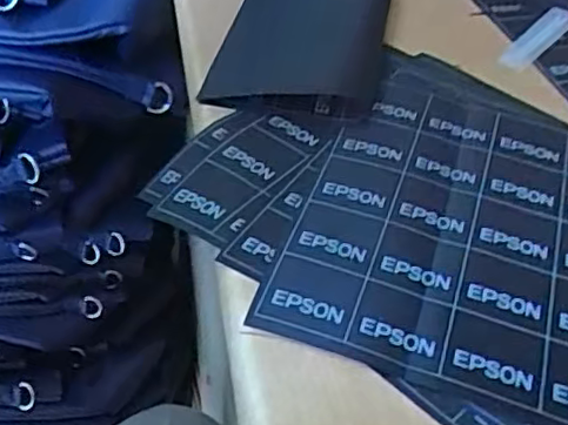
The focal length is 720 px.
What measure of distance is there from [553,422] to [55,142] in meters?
0.441

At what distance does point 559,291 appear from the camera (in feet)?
1.149

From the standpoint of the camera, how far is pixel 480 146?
1.384 ft

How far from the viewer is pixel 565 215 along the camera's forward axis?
388 mm

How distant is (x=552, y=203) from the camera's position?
394 millimetres

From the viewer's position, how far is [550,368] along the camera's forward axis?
12.45 inches

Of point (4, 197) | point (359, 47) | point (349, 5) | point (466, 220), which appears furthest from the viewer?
point (4, 197)

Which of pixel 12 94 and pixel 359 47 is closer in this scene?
pixel 359 47

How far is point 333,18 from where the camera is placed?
503 mm

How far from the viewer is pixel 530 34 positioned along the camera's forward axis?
51.3 centimetres

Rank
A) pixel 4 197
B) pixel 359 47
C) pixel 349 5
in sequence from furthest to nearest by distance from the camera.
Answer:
1. pixel 4 197
2. pixel 349 5
3. pixel 359 47

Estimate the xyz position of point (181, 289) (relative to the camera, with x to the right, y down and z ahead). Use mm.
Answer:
(-121, 91, 844)

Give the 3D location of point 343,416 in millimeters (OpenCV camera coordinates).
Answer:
(23, 80, 288)

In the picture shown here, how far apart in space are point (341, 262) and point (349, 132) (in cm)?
10.2

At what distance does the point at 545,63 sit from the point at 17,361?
1.804 feet

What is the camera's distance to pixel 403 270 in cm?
34.8

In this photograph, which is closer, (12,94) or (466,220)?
(466,220)

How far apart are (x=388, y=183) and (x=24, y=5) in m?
0.360

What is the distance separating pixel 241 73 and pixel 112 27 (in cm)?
15.5

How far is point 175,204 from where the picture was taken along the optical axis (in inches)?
14.77

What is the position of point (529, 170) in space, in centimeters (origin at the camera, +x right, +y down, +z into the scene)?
(13.2, -2.2, 41.2)

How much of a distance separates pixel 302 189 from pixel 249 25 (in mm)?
182

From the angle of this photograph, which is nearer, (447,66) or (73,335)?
(447,66)
